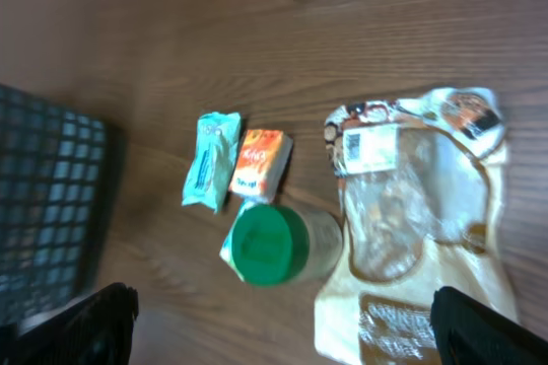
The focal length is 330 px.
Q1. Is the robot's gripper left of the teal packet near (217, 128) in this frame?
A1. no

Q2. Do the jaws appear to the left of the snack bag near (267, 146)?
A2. no

